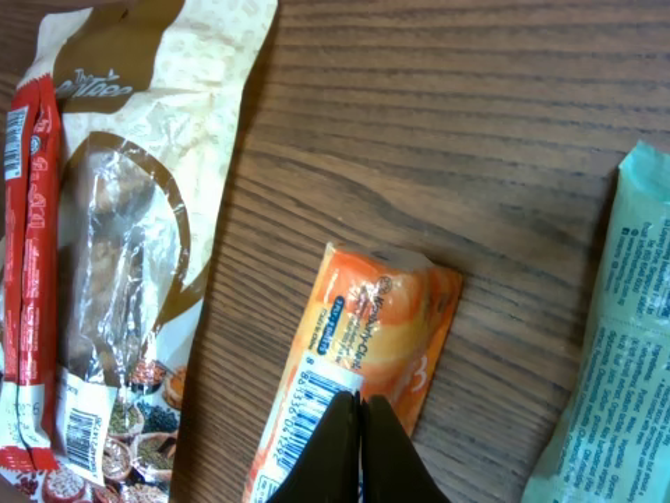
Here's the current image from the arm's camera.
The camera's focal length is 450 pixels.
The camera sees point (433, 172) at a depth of 0.15 metres.
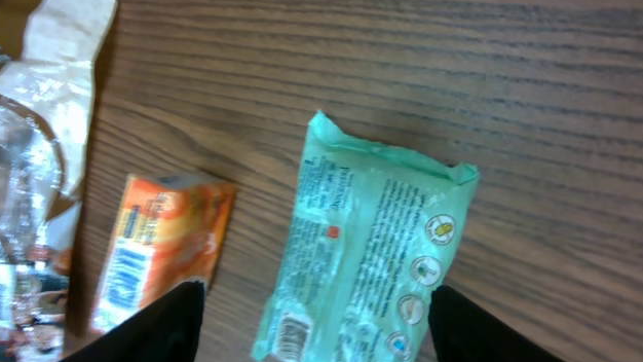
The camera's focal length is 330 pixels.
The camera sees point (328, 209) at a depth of 0.15 metres.
